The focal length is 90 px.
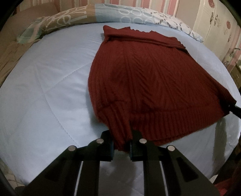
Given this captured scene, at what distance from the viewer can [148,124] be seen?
0.128 meters

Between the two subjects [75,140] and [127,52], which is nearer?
[75,140]

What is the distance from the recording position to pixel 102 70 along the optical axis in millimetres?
177

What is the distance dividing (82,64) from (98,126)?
167 millimetres

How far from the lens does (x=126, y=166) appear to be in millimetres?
111

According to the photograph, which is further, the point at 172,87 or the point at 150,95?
the point at 172,87

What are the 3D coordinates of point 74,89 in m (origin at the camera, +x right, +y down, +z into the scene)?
(-0.096, -0.019, 0.176)

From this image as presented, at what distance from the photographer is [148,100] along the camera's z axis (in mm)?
146

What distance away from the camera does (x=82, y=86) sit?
0.182 meters

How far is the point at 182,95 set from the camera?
16.2 centimetres

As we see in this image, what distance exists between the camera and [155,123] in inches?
5.05

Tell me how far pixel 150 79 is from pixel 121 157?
0.152m

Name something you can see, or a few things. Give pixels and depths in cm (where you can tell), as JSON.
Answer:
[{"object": "pale blue quilt", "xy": [45, 90], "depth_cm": 17.0}, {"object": "dark red ribbed knit sweater", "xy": [147, 78], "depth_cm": 17.8}, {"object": "white wardrobe", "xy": [217, 22]}]

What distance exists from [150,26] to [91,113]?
30.33 inches

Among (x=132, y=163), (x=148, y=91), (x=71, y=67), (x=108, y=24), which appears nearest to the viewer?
(x=132, y=163)

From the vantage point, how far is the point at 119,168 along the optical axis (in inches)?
4.30

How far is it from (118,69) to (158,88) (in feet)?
0.289

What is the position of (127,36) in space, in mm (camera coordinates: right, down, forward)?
(25, -233, 291)
